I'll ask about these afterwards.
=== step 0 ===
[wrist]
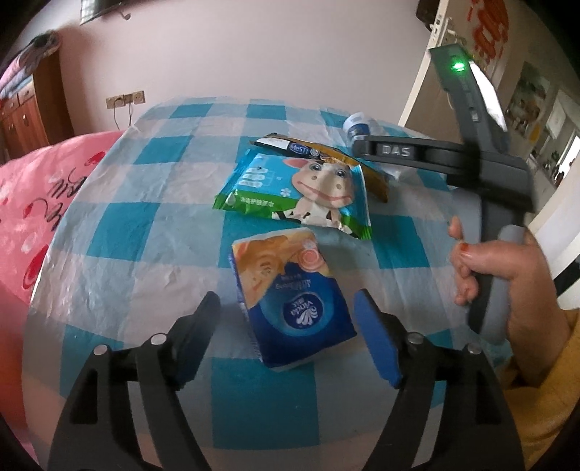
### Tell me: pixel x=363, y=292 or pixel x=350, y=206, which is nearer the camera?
pixel x=363, y=292

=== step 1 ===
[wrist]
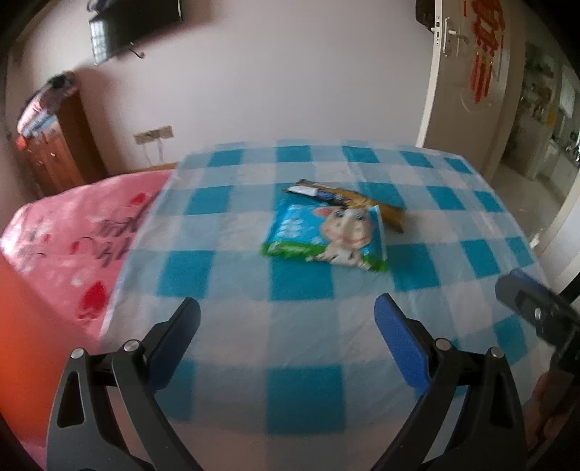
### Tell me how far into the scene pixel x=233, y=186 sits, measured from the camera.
29.3cm

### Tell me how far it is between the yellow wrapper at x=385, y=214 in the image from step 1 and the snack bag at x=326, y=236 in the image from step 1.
8.4cm

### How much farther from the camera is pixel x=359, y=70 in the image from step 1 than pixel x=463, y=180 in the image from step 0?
87.2cm

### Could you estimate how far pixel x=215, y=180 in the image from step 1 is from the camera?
30.7cm

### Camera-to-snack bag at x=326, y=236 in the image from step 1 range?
19.5cm

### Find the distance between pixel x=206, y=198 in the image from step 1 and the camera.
28.1cm

